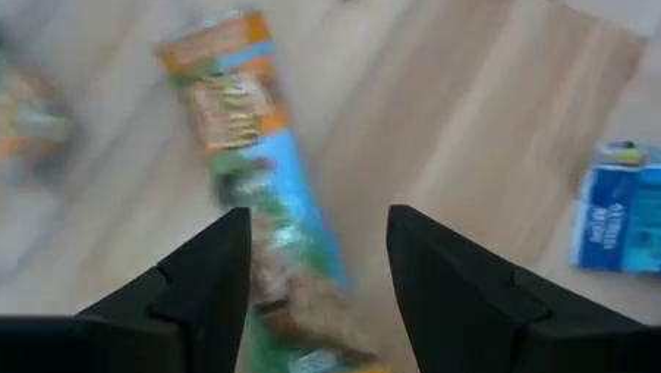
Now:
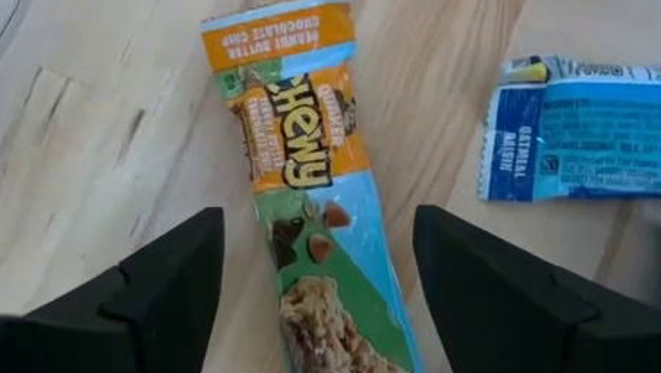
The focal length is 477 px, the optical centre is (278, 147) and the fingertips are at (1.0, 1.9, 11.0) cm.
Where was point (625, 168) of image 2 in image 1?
out of view
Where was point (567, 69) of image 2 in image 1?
out of view
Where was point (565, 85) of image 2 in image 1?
[658, 171]
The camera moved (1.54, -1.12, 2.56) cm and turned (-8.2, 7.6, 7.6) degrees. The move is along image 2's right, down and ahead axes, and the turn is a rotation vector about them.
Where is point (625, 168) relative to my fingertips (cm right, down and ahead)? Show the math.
In image 1: out of view, so can't triangulate
Depth ≈ 12.1 cm
Right of the camera = (x − centre x) × depth ÷ focal length = (625 − 278) × 12.1 ÷ 477 = 8.8 cm
Down from the camera = (y − centre y) × depth ÷ focal length = (168 − 147) × 12.1 ÷ 477 = 0.5 cm
Offset = (right, down, depth) − fingertips = (8.8, 0.5, 12.1) − (1.0, 1.9, 11.0) = (7.8, -1.4, 1.1) cm
Is that point where the fingertips would close? no
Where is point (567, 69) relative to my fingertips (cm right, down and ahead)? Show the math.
In image 1: out of view, so can't triangulate
Depth ≈ 12.9 cm
Right of the camera = (x − centre x) × depth ÷ focal length = (567 − 278) × 12.9 ÷ 477 = 7.8 cm
Down from the camera = (y − centre y) × depth ÷ focal length = (69 − 147) × 12.9 ÷ 477 = -2.1 cm
Offset = (right, down, depth) − fingertips = (7.8, -2.1, 12.9) − (1.0, 1.9, 11.0) = (6.8, -4.0, 1.9) cm
Is that point where the fingertips would close? no
